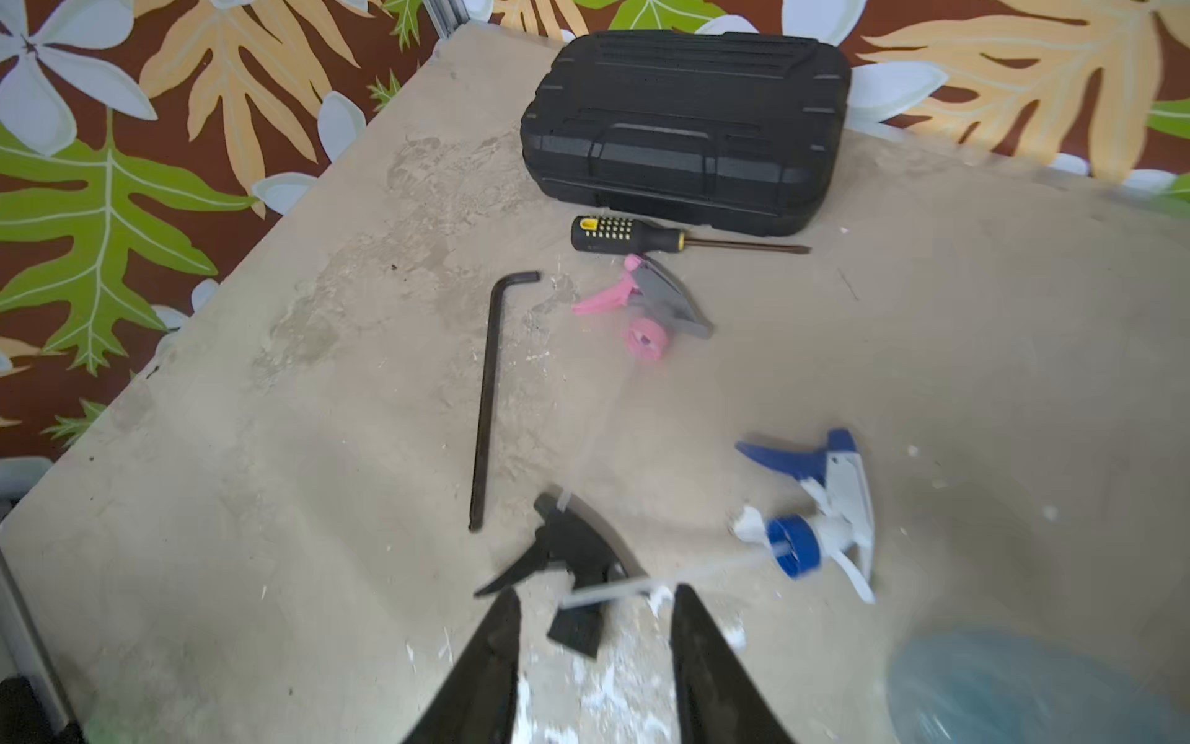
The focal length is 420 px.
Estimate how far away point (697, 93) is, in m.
0.32
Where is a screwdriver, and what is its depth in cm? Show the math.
Pixel: (621, 236)
Endpoints: (571, 232), (808, 247)
Apparent size = √((808 - 571)² + (247 - 232)²) = 237 px
True size ≈ 19.1 cm
Distance = focal length · true size / apparent size = 420 · 19.1 / 237 = 33.8 cm
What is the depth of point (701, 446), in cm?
29.2
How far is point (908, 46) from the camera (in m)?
0.33
